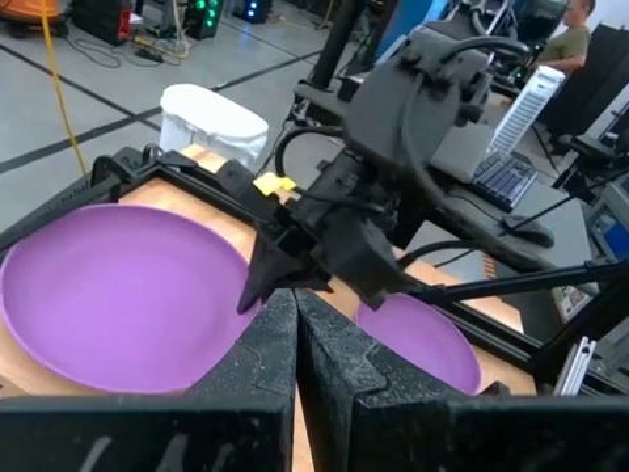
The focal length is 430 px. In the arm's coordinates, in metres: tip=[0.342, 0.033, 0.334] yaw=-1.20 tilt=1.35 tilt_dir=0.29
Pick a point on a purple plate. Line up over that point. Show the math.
Purple plate: pixel (121, 281)
Going straight down, the gripper lands: below the image
Error right in the image ≈ -0.070 m
Error up in the image ≈ 0.199 m
Image right, in the arm's axes = (cos(yaw), sin(yaw)) = (cos(-1.20), sin(-1.20)) = (0.362, -0.932)
Image up, in the arm's axes = (-sin(yaw), cos(yaw)) = (0.932, 0.362)
Move = error right · image right + error up · image up = -0.070 · (0.362, -0.932) + 0.199 · (0.932, 0.362) = (0.160, 0.137) m
Goal = tip + move = (0.342, 0.033) + (0.160, 0.137) = (0.502, 0.170) m
Length of the move = √(0.160² + 0.137²) = 0.211 m
Lined up to begin with (within 0.02 m)? 0.211 ≥ 0.02, so no
